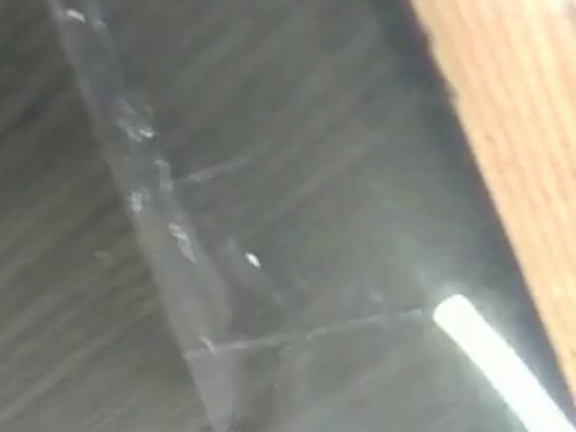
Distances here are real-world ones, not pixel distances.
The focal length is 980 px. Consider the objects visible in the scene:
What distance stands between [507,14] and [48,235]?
0.226 feet

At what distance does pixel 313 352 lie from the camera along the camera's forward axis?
0.165 metres

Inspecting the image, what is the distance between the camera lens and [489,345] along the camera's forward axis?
0.553 ft

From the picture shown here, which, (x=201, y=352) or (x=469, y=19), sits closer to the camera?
(x=469, y=19)

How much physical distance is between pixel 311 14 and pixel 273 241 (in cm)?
3.6

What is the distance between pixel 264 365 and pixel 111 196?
4.2 cm

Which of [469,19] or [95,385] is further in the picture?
[95,385]

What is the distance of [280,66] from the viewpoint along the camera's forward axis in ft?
0.443

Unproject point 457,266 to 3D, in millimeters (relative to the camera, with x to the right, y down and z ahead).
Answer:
(25, 8, 158)

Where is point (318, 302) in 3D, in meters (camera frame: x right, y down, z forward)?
(0.004, 0.014, 0.159)

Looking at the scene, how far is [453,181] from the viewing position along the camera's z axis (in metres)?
0.150

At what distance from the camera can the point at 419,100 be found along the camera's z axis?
14.1 cm

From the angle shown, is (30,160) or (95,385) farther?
(95,385)

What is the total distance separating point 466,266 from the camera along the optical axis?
0.521 ft

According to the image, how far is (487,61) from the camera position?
0.459ft

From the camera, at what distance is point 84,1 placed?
0.412ft

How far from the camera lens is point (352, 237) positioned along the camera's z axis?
0.501 ft

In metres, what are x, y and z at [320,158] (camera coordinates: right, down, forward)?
(0.004, -0.008, 0.144)

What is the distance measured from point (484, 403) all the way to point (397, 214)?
0.147 feet

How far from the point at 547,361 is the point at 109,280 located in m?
0.075

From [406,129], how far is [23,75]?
0.053 metres
